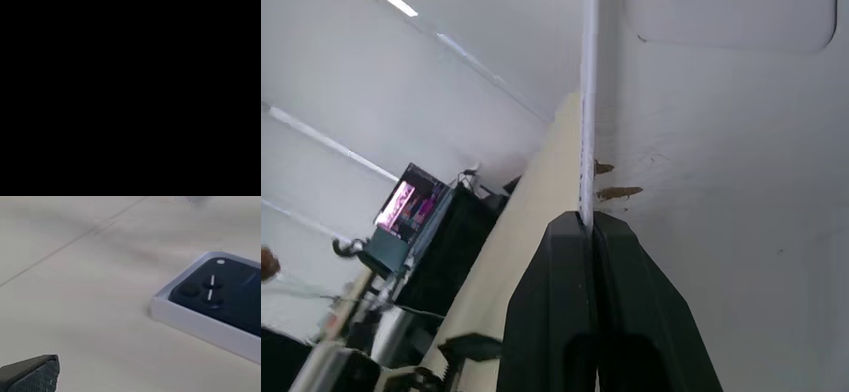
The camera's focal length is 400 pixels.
**Camera distance of the shallow white box at (239, 340)?**
The shallow white box at (239, 340) sits 9.7 in from the camera.

**Camera distance of the spot at (256, 284)?**
The spot at (256, 284) sits 11.3 in from the camera.

**Camera distance of the spot at (213, 369)?**
The spot at (213, 369) sits 9.4 in from the camera.

**Camera distance of the spot at (224, 352)?**
The spot at (224, 352) sits 9.9 in from the camera.

**Camera distance of the spot at (168, 290)?**
The spot at (168, 290) sits 11.4 in from the camera.

